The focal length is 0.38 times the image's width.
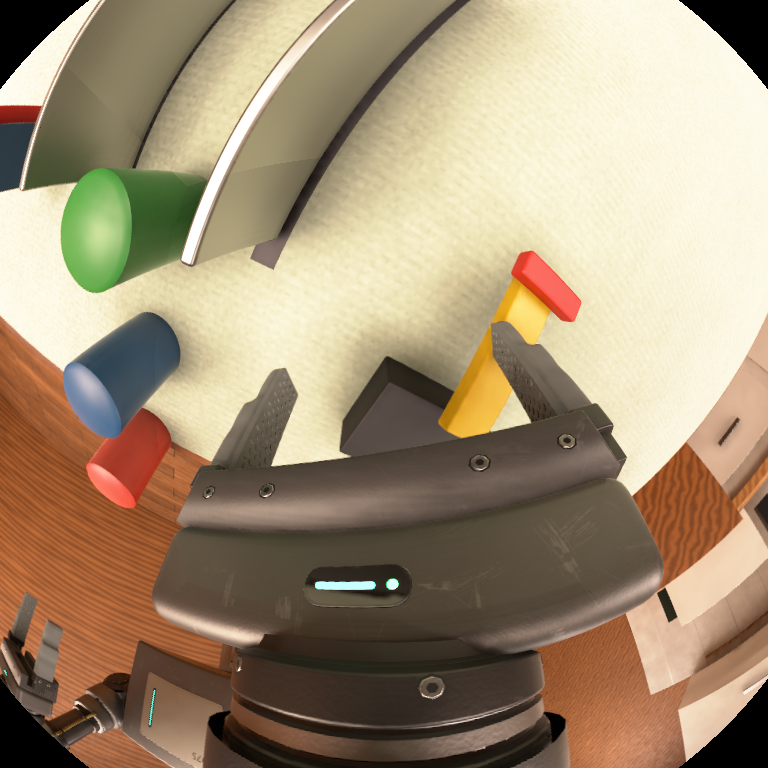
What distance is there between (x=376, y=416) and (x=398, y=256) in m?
0.10

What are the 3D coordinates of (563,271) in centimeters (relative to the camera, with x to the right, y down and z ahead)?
(12.8, -8.1, 17.1)

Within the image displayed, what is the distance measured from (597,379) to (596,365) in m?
0.02

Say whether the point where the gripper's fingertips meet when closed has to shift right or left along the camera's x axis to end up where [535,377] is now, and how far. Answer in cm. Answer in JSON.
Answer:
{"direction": "right", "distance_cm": 5.2}

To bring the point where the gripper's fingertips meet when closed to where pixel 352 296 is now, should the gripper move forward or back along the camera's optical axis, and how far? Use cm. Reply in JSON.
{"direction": "forward", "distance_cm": 2.8}

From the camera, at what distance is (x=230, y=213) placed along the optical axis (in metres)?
0.08

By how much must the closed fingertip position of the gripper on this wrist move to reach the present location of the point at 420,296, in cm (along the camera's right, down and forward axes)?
(2.1, -4.4, 3.0)

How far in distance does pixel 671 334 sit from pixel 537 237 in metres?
0.21

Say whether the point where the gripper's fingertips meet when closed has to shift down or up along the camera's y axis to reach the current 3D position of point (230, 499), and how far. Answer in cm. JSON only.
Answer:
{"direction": "down", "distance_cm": 4.2}

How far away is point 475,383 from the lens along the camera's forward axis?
151mm

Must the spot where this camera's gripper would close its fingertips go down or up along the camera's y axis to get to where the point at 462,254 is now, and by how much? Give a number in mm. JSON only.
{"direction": "up", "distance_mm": 69}

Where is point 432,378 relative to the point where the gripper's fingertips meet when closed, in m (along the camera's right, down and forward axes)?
(0.034, 0.008, 0.063)

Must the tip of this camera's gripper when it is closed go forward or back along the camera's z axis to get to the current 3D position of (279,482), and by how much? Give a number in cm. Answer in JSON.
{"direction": "back", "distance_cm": 8.6}

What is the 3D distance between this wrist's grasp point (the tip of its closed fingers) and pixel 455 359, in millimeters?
75

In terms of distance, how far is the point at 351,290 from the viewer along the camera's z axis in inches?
7.01

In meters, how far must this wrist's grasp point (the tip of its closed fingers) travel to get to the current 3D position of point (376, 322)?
0.05

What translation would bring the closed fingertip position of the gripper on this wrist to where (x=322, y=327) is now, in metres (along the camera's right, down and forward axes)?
(-0.043, -0.026, 0.039)

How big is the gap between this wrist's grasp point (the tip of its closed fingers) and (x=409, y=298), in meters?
0.05

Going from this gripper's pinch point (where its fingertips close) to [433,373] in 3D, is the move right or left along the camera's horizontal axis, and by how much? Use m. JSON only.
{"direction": "right", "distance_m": 0.034}

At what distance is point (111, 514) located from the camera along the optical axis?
146.8 centimetres
